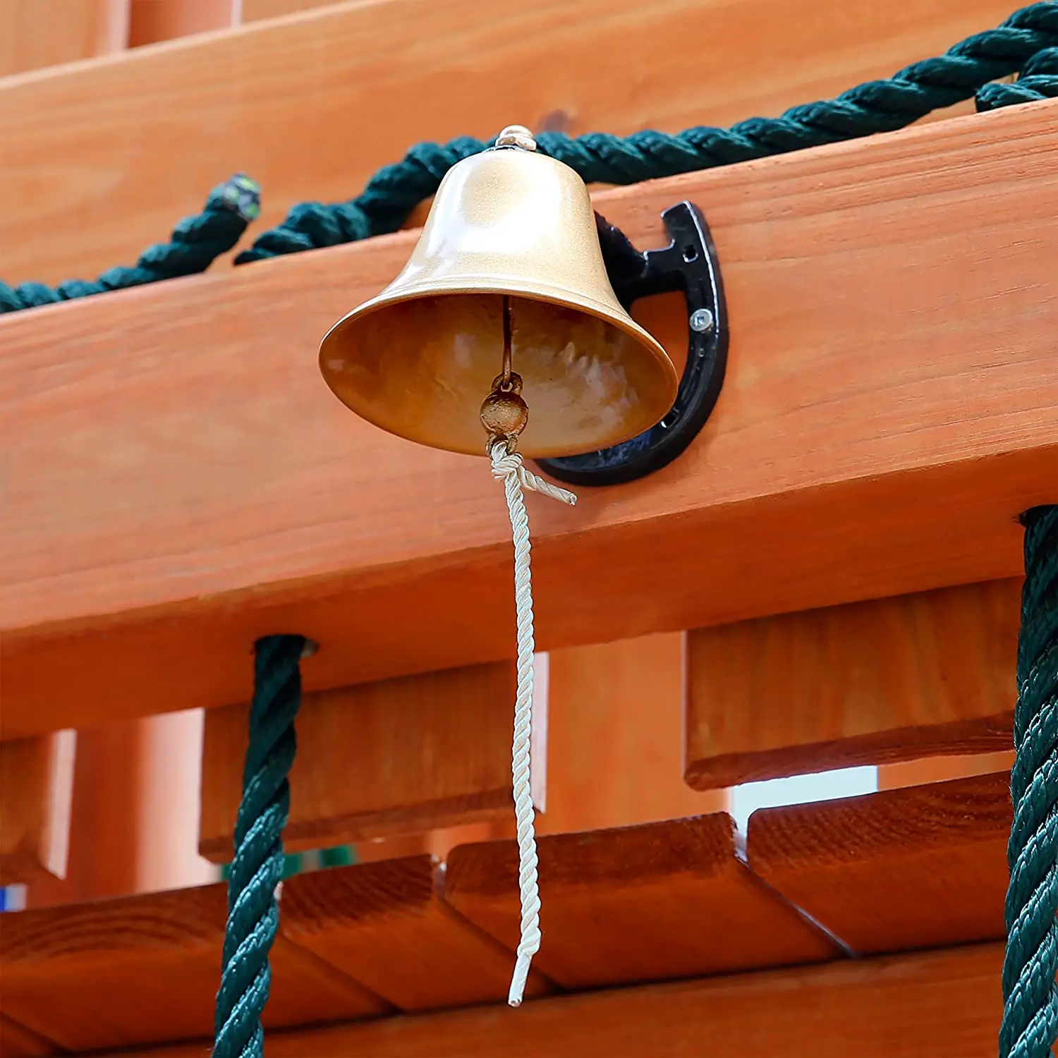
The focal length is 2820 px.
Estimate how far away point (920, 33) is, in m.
1.384
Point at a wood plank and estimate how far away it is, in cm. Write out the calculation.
Location: (635, 905)
Edge pixels: (444, 886), (835, 949)
Span in pixels = sqrt((835 - 444)^2 + (949 - 886)^2) = 396 px
True span: about 19.1 cm
Distance from the camera = focal length * true span / span in pixels = 2820 * 19.1 / 396 = 136.0 cm
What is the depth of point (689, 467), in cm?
121.1
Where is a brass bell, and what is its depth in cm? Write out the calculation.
Location: (494, 288)
Edge pixels: (326, 336), (647, 332)
Span in pixels = sqrt((647 - 326)^2 + (336 - 332)^2) = 321 px
True span: about 13.9 cm
Distance from the camera = focal length * true span / span in pixels = 2820 * 13.9 / 321 = 122.1 cm
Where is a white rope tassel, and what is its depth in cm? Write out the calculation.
Location: (525, 700)
Edge pixels: (516, 454), (520, 1000)
Span in pixels = sqrt((520 - 516)^2 + (1000 - 454)^2) = 546 px
True span: about 21.4 cm
Distance from the camera = focal length * true span / span in pixels = 2820 * 21.4 / 546 = 110.5 cm
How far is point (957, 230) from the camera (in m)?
1.198
